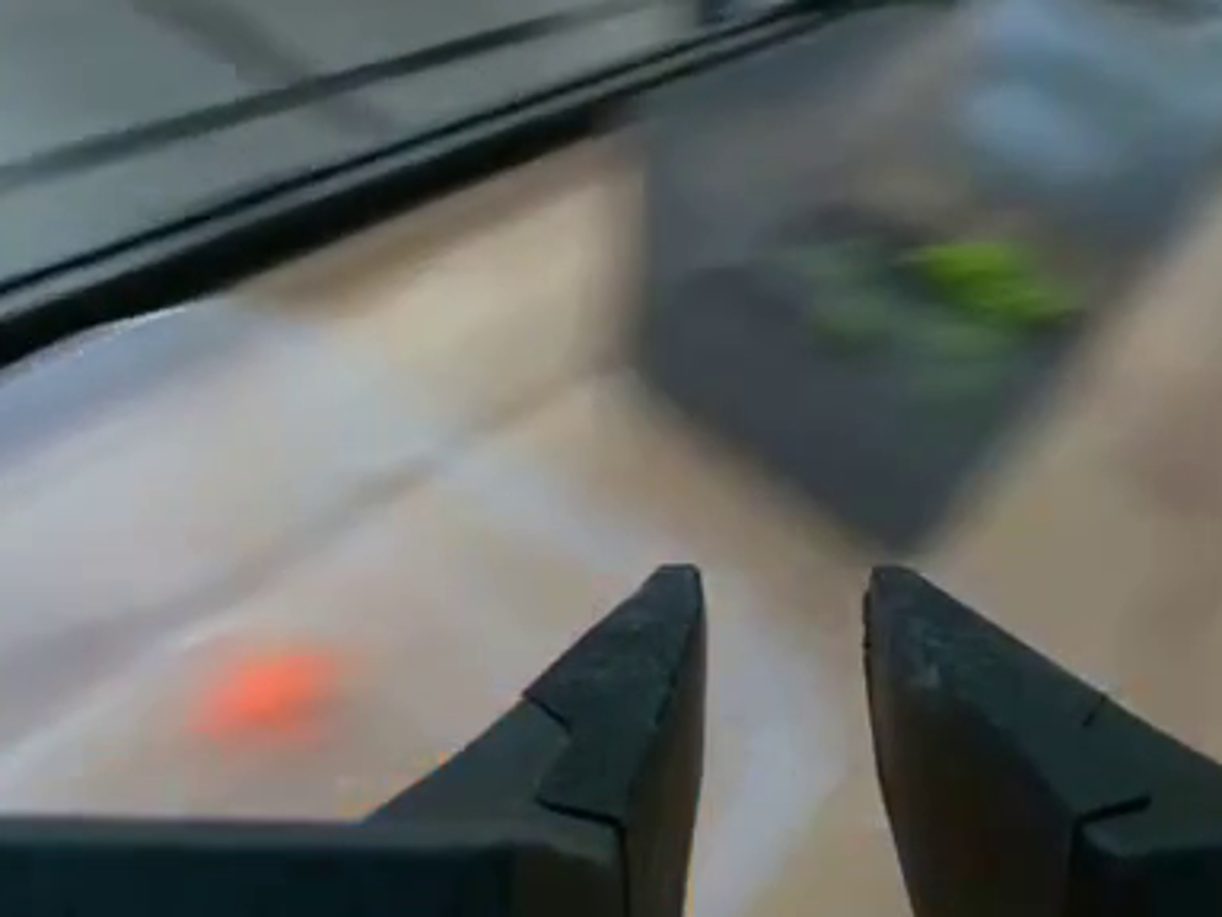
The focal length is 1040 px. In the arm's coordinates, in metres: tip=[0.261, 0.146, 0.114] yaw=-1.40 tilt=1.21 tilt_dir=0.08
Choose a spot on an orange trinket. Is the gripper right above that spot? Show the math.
Orange trinket: at (265, 695)
Where the gripper would land: below the picture
Gap right in the picture ≈ -0.081 m
Gap up in the picture ≈ 0.064 m
Picture right, in the arm's axes = (cos(yaw), sin(yaw)) = (cos(-1.40), sin(-1.40)) = (0.170, -0.985)
Picture up, in the arm's axes = (-sin(yaw), cos(yaw)) = (0.985, 0.170)
Move = gap right * picture right + gap up * picture up = -0.081 * (0.170, -0.985) + 0.064 * (0.985, 0.170) = (0.049, 0.091) m
New position = tip + move = (0.261, 0.146) + (0.049, 0.091) = (0.310, 0.237) m
Distance to move = sqrt(0.049^2 + 0.091^2) = 0.103 m
Lined up (within 0.02 m)? 0.103 >= 0.02, so no
